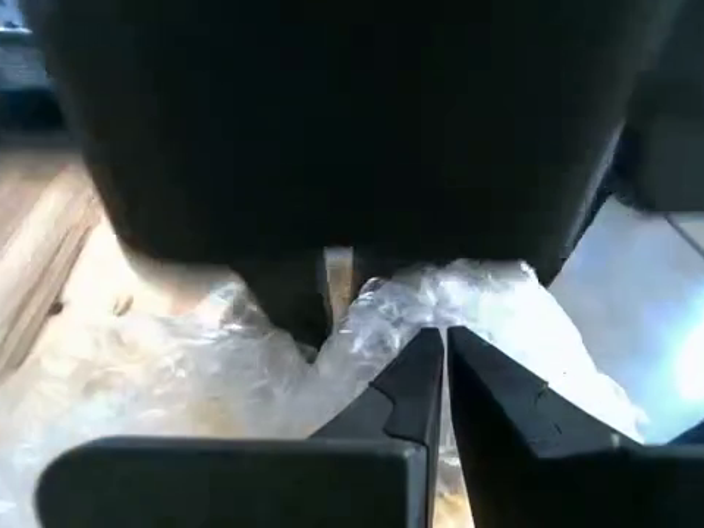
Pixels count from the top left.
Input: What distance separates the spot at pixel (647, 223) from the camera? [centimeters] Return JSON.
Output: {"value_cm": 228.0}
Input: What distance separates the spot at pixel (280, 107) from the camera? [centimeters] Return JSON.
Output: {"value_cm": 4.6}
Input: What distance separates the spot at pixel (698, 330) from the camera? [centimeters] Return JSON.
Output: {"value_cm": 162.2}
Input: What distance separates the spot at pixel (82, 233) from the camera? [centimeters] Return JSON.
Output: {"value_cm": 29.6}
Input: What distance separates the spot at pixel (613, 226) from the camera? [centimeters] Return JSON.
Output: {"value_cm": 216.5}
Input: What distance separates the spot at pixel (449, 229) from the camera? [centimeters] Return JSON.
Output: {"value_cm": 5.5}
